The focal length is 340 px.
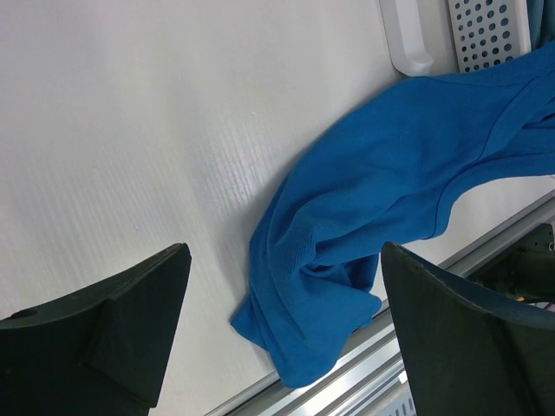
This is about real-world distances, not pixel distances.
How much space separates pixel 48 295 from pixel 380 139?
28.9cm

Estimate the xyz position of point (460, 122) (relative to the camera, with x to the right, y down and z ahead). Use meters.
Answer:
(0.177, -0.085, 0.332)

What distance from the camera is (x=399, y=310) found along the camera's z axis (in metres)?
0.13

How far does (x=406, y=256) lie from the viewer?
0.12 m

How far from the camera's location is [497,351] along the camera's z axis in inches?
2.64

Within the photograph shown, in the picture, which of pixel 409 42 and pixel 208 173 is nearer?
pixel 208 173

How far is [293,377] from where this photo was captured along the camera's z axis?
0.28 m

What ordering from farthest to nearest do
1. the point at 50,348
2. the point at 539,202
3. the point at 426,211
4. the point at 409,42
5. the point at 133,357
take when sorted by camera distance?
the point at 539,202 → the point at 426,211 → the point at 409,42 → the point at 133,357 → the point at 50,348

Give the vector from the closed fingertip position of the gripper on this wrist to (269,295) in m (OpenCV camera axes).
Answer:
(-0.011, 0.048, 0.110)

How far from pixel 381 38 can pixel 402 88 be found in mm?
62

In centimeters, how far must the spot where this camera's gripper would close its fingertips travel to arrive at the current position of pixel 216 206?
13.1

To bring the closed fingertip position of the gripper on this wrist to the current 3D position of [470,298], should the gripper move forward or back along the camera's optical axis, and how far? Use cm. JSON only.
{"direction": "back", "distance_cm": 6.5}

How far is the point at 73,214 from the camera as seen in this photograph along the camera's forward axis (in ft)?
0.73

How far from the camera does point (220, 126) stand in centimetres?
26.4

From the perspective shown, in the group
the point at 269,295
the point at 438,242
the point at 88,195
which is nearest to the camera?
the point at 88,195

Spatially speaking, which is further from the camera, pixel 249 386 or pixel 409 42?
pixel 409 42

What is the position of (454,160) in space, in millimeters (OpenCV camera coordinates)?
(178, -49, 346)

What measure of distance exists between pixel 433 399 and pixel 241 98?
0.24 meters

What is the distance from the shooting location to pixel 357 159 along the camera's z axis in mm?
297

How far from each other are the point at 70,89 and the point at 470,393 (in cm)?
25.5

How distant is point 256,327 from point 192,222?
102 millimetres

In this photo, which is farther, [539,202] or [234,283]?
[539,202]

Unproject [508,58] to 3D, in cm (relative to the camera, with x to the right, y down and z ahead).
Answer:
(22.1, -14.6, 32.6)

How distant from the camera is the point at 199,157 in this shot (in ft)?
0.85

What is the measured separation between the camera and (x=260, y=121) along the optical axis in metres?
0.28

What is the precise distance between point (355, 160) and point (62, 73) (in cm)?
22.4

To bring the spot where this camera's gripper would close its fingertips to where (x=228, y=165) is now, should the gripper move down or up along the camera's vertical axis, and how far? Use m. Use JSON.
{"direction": "up", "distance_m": 0.054}
